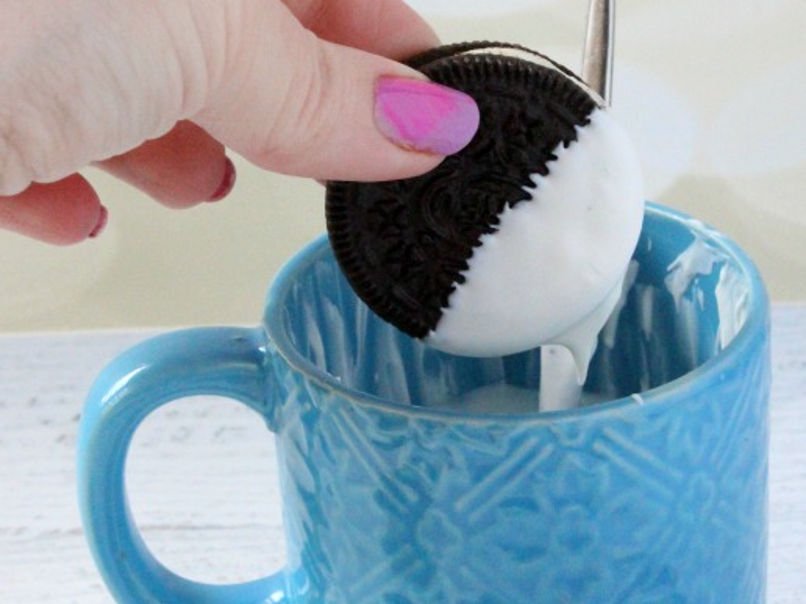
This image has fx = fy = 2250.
1. Camera-to-mug handle range?
a. 340 millimetres b. 673 millimetres c. 479 millimetres d. 242 millimetres
a
2. Is it more than 460 millimetres from the camera to the blue mug located at (488, 548)?
a. Yes b. No
b
3. Tell me the distance between the camera and the oreo cookie located at (463, 186).
a. 336 millimetres b. 127 millimetres c. 207 millimetres
a
4. 200 millimetres — is the mug rim closer than that to the camera?
a. Yes b. No
b
5. The point at (161, 86) is how far from the camera?
a. 747 millimetres b. 193 millimetres c. 476 millimetres d. 303 millimetres
d
6. Based on this photo, what's the distance between the oreo cookie located at (463, 186) and the blue mug located at (488, 548)?
a. 55 millimetres b. 82 millimetres
a
7. How far off is the point at (675, 264) from whoever took this picture?
a. 369 millimetres b. 664 millimetres
a
